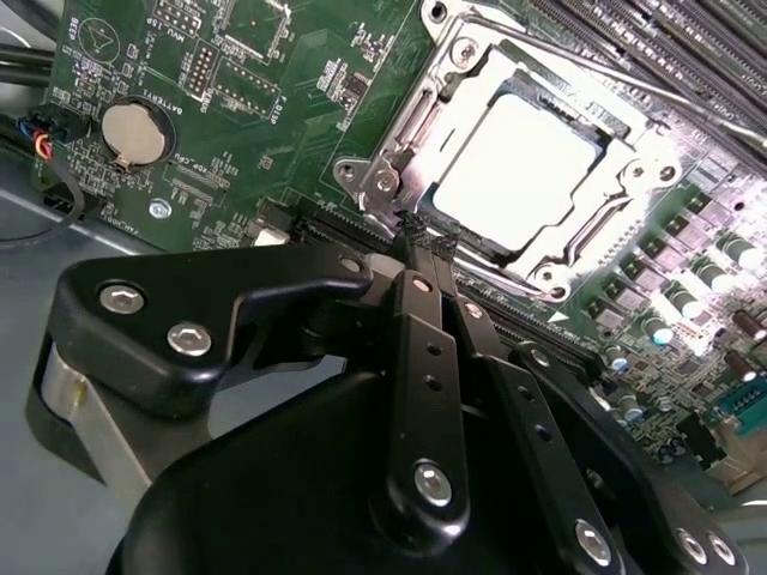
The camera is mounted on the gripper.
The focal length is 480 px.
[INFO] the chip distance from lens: 153 mm
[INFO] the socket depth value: 155 mm
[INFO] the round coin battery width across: 23 mm
